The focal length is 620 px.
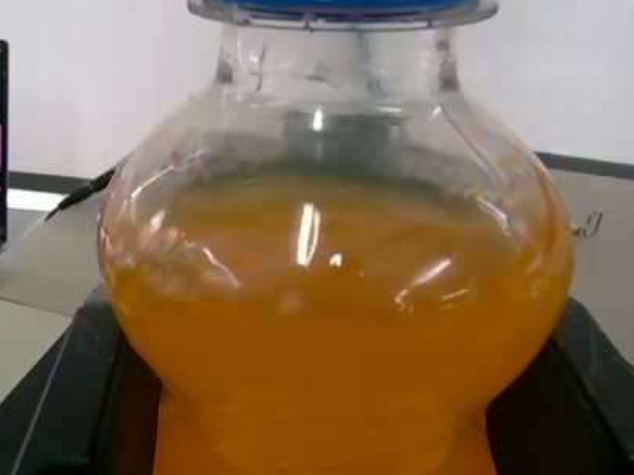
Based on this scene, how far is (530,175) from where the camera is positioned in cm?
7.5

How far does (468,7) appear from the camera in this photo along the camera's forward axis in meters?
0.065

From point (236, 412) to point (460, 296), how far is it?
0.027 metres

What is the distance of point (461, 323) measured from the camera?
6.5 centimetres

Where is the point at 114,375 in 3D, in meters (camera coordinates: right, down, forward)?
(-0.021, 0.015, 0.064)

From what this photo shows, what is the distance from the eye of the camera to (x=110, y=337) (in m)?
0.069

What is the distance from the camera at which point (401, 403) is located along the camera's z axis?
0.221ft

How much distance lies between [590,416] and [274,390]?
0.105 feet

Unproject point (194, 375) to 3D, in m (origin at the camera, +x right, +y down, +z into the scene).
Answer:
(-0.013, 0.015, 0.066)

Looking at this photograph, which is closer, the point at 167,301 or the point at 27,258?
the point at 167,301

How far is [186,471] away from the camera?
2.99 inches

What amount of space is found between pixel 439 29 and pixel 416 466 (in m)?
0.049

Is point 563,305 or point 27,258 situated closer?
point 563,305

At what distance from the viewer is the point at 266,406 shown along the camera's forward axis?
67 millimetres

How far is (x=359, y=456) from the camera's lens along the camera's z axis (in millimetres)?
71

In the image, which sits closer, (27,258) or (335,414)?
(335,414)

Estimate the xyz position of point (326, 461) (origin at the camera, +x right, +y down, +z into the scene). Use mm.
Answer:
(1, 26, 71)

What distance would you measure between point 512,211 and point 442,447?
29mm

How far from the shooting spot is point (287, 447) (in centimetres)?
7.0
